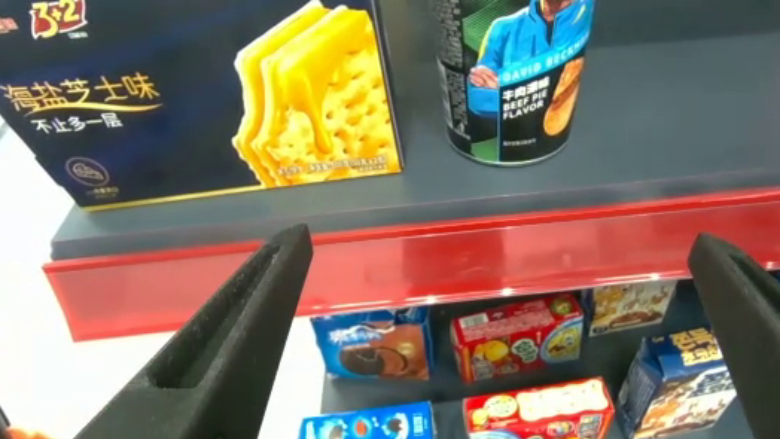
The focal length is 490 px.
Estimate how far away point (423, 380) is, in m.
0.656
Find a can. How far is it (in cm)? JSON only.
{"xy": [512, 46], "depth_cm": 22.1}
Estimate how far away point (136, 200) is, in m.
0.263
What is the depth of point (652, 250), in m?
0.259
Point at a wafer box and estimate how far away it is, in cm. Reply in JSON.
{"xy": [171, 98], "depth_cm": 22.4}
